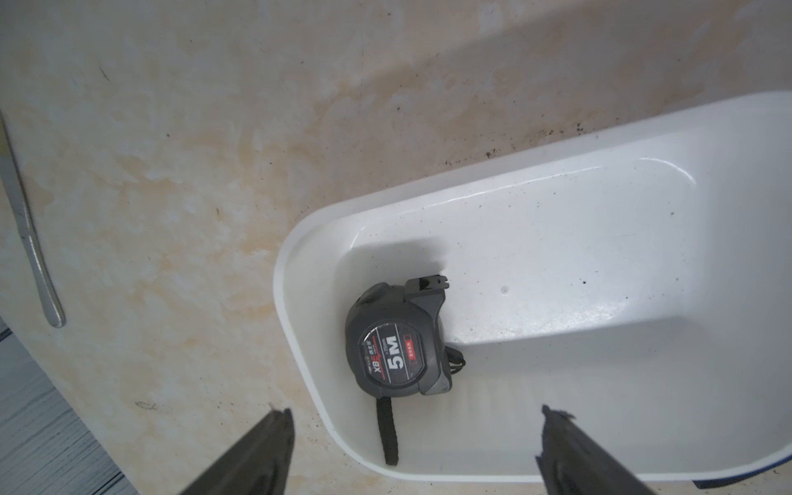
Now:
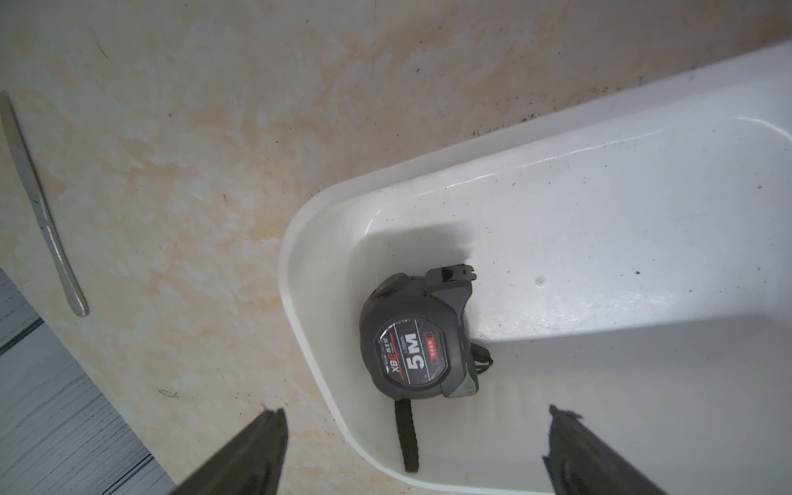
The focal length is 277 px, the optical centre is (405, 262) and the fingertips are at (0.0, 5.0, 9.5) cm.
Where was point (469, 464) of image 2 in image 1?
[445, 455]
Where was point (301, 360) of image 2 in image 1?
[288, 365]
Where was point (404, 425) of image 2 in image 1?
[384, 422]
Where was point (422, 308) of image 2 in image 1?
[401, 314]
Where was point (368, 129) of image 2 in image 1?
[354, 155]
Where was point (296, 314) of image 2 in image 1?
[289, 318]
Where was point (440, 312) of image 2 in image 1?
[417, 316]
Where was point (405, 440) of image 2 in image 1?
[385, 436]
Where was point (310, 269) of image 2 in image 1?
[301, 279]
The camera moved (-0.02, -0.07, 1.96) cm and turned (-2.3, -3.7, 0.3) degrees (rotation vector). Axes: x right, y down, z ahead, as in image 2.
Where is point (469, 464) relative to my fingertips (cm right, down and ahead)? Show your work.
Match in image 1: (445, 455)
Lens distortion: small
Without the rotation = (445, 455) rotated by (2.3, 3.7, -0.3) degrees = (463, 441)
Parallax in y = 441 − 464 = -23 px
Pixels from centre = 441 − 262 = 179 px
Depth = (focal length × move down − pixels from centre × move ahead) ÷ parallax = (277 × (-0.07) − 179 × 1.96) ÷ (-23) = (-19.39 − 350.84) ÷ (-23) = -370.23 ÷ (-23) = 16.1 cm
Right of the camera ≈ 3.7 cm
Down from the camera ≈ 11.0 cm
Offset = (right, down, depth) − fingertips = (3.7, 11.0, 16.1) − (0.0, 5.0, 9.5) = (3.7, 6.0, 6.6) cm
Would closing now pinch that exact spot? no
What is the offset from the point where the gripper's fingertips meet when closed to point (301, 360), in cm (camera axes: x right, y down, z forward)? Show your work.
Match in image 1: (288, 365)
Lens distortion: small
Without the rotation = (288, 365) rotated by (2.3, 3.7, -0.3) degrees = (310, 351)
Parallax in x = 310 − 301 = 9 px, too small to triangulate
Estimated depth ≈ 23.8 cm
Right of the camera ≈ -9.0 cm
Down from the camera ≈ 7.9 cm
Offset = (right, down, depth) − fingertips = (-9.0, 7.9, 23.8) − (0.0, 5.0, 9.5) = (-9.0, 2.9, 14.3) cm
Would closing now pinch that exact spot? no
